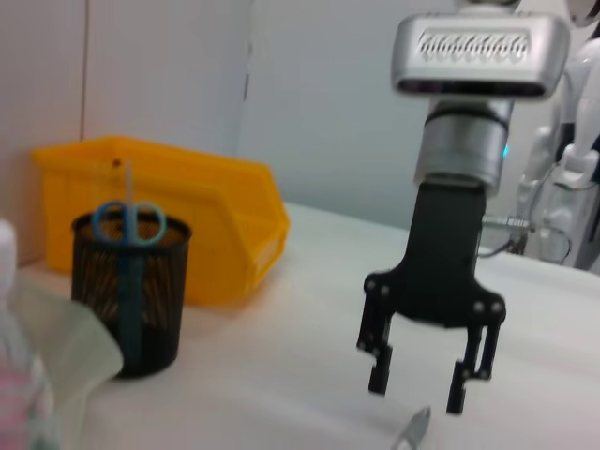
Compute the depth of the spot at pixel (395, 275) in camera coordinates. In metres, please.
0.350 m

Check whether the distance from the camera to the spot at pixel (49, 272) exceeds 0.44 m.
yes

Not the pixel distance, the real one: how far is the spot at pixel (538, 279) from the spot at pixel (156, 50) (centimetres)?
56.2 cm

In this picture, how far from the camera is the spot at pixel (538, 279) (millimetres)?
748 mm

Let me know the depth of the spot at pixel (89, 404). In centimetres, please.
37.2 cm

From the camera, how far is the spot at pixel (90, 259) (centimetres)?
38.1 cm

